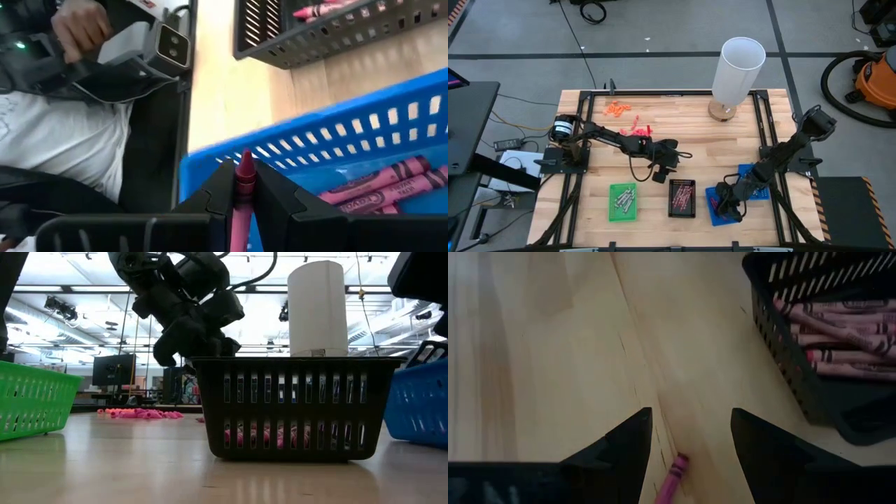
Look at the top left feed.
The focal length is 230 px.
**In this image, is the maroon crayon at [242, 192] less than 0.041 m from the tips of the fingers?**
yes

